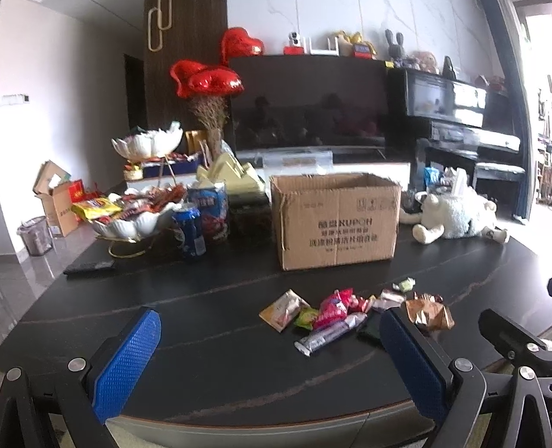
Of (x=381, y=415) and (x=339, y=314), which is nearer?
(x=381, y=415)

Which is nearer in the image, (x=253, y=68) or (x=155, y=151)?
(x=155, y=151)

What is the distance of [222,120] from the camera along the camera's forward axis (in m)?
1.72

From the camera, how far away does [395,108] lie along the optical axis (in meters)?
1.77

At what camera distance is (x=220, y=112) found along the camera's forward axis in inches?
66.25

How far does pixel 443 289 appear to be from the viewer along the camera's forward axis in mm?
400

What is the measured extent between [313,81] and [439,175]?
1269mm

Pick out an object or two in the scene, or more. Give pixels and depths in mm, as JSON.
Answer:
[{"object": "dark table", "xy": [195, 329], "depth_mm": 358}]

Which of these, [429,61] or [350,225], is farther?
[429,61]

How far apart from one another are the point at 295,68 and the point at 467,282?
1.73 m

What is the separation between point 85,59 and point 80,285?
3205 mm

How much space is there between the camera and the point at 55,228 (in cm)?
173.1

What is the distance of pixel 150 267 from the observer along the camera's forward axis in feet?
1.70

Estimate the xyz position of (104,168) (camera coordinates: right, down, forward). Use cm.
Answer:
(-216.9, -72.7, 281.8)

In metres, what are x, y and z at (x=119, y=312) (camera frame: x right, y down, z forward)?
(-0.270, 0.151, 0.382)

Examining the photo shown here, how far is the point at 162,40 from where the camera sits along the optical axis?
150.3 centimetres

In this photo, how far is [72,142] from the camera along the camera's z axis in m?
2.13

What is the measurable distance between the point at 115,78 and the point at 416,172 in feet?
12.63
